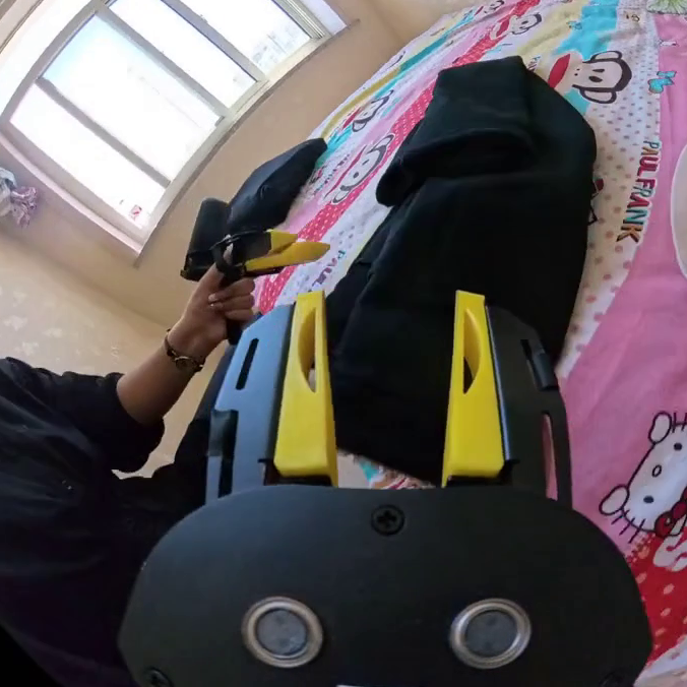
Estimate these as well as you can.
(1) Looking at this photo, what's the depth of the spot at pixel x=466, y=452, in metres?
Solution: Approximately 0.063 m.
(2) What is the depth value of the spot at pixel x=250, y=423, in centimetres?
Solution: Approximately 7.6 cm.
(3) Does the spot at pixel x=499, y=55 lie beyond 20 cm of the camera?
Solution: Yes.
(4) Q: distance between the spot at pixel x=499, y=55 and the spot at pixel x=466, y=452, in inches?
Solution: Approximately 33.6 in.
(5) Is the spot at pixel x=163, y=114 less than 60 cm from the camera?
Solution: No.
